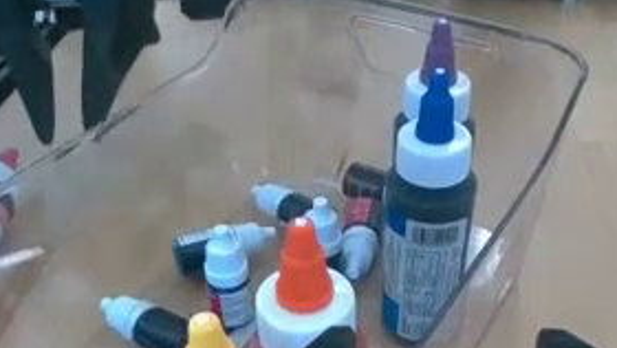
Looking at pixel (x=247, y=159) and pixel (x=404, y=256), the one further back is pixel (x=247, y=159).
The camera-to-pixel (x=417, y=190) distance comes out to 261 millimetres.
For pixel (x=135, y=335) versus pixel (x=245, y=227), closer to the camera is pixel (x=135, y=335).
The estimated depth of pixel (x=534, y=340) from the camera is 297 millimetres.
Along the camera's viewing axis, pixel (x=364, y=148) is 412 millimetres out.
